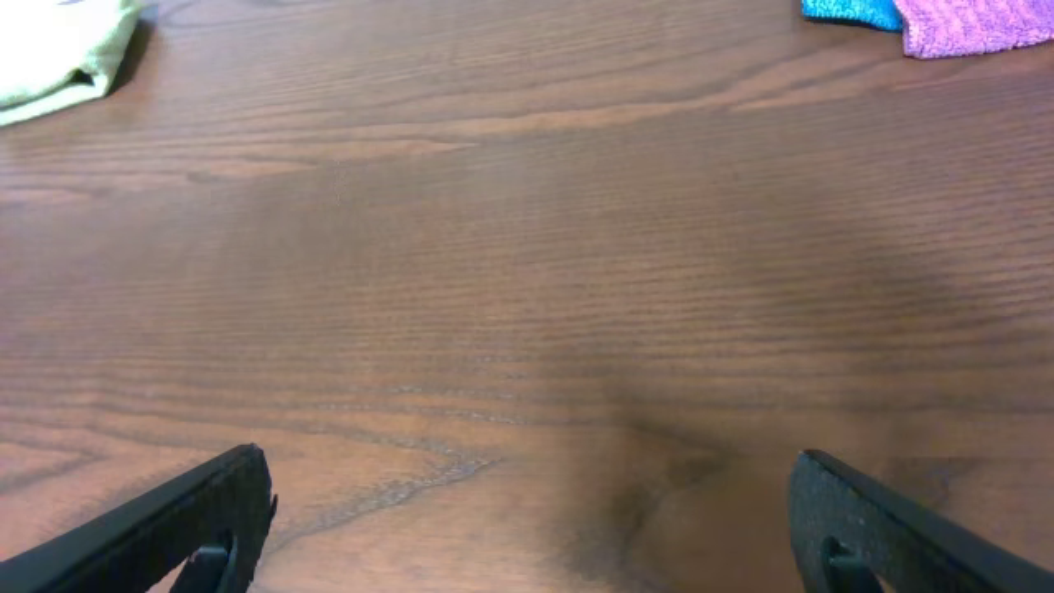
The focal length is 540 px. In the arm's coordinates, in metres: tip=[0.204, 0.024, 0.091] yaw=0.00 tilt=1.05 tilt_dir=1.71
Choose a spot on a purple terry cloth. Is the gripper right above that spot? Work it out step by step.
Purple terry cloth: at (952, 27)
Going straight down, the gripper lands at: (597, 569)
Error right in the picture ≈ 0.196 m
Error up in the picture ≈ 0.235 m
Picture right, in the arm's axes = (cos(yaw), sin(yaw)) = (cos(0.00), sin(0.00)) = (1.000, 0.000)
Picture up, in the arm's axes = (-sin(yaw), cos(yaw)) = (0.000, 1.000)
Move = error right · picture right + error up · picture up = 0.196 · (1.000, 0.000) + 0.235 · (0.000, 1.000) = (0.196, 0.235) m
New position = tip + move = (0.204, 0.024) + (0.196, 0.235) = (0.400, 0.259) m
Length of the move = √(0.196² + 0.235²) = 0.306 m
Lined up (within 0.02 m)? 0.306 ≥ 0.02, so no
